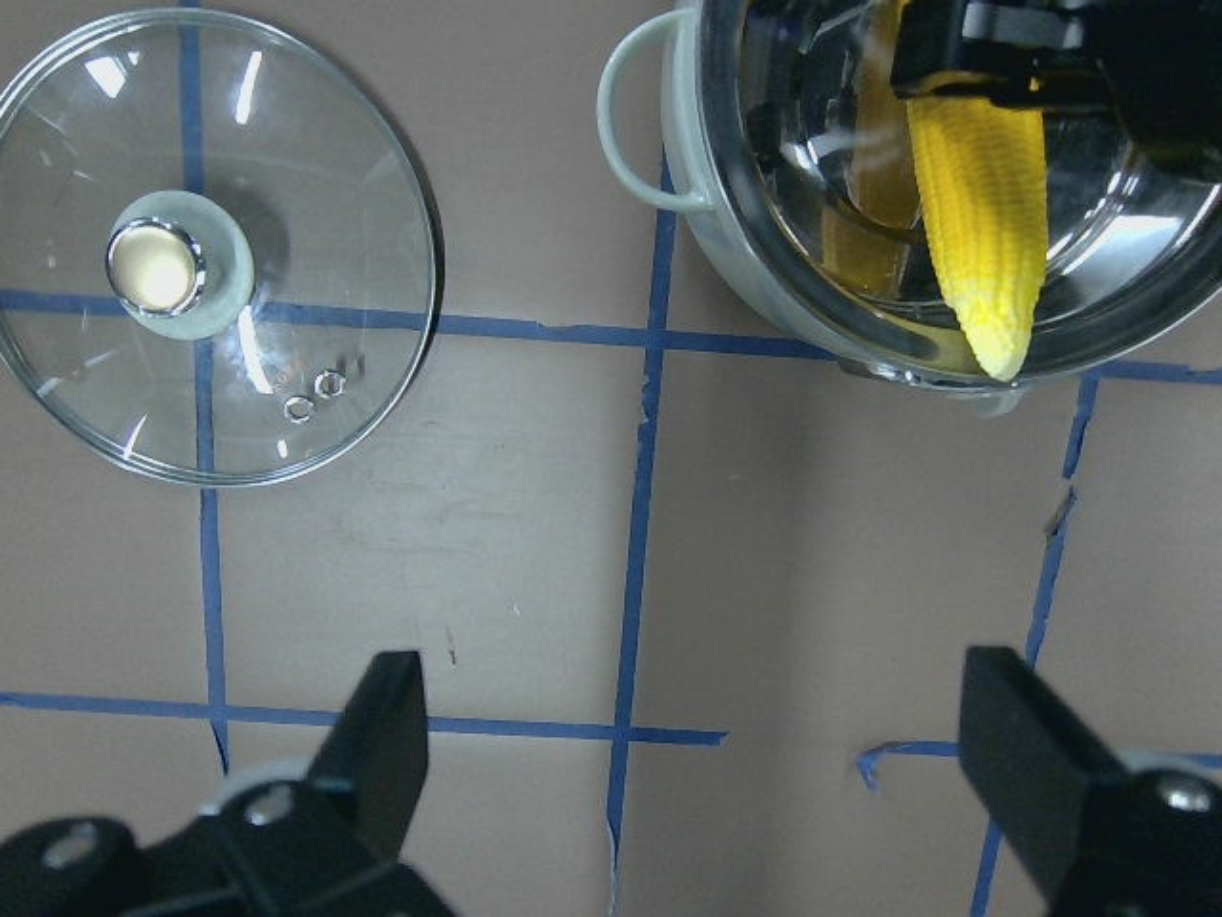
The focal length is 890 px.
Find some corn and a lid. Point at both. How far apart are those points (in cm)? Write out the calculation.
Corn: at (978, 151), depth ≈ 32.7 cm
Lid: at (222, 234), depth ≈ 41.8 cm
Gap in the image plane ≈ 31.8 cm
Depth gap = 41.8 - 32.7 = 9.1 cm
Distance = √(gap in the image plane² + depth gap²) = √(31.8² + 9.1²) = 33.1 cm
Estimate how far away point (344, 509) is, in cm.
49.1
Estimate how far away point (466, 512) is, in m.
0.494
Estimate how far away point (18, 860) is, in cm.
9.0
